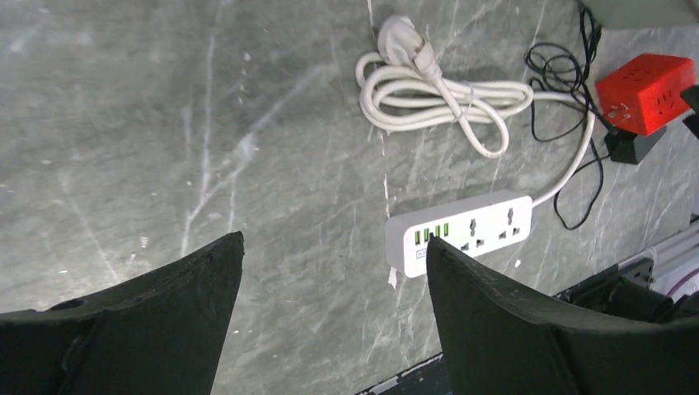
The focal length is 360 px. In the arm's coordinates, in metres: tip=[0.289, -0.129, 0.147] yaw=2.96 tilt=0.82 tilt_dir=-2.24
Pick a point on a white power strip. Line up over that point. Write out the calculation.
White power strip: at (462, 232)
Spot straight below the gripper: (259, 192)
Offset right in the image ~ 0.177 m
Offset up in the image ~ -0.045 m
Image right, in the arm's axes = (cos(yaw), sin(yaw)) = (cos(2.96), sin(2.96)) = (-0.984, 0.181)
Image up, in the arm's axes = (-sin(yaw), cos(yaw)) = (-0.181, -0.984)
Move = offset right * image right + offset up * image up = 0.177 * (-0.984, 0.181) + (-0.045) * (-0.181, -0.984) = (-0.166, 0.076) m
Goal = tip + move = (0.289, -0.129) + (-0.166, 0.076) = (0.123, -0.053) m
Length of the move = sqrt((-0.166)**2 + 0.076**2) = 0.183 m
Lined up already (within 0.02 m)? 0.183 >= 0.02, so no
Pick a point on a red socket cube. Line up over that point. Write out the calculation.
Red socket cube: at (645, 92)
Spot straight below the gripper: (259, 192)
Offset right in the image ~ 0.383 m
Offset up in the image ~ 0.090 m
Image right, in the arm's axes = (cos(yaw), sin(yaw)) = (cos(2.96), sin(2.96)) = (-0.984, 0.181)
Image up, in the arm's axes = (-sin(yaw), cos(yaw)) = (-0.181, -0.984)
Move = offset right * image right + offset up * image up = 0.383 * (-0.984, 0.181) + 0.090 * (-0.181, -0.984) = (-0.393, -0.019) m
Goal = tip + move = (0.289, -0.129) + (-0.393, -0.019) = (-0.104, -0.148) m
Length of the move = sqrt((-0.393)**2 + (-0.019)**2) = 0.393 m
Lined up already (within 0.02 m)? 0.393 >= 0.02, so no
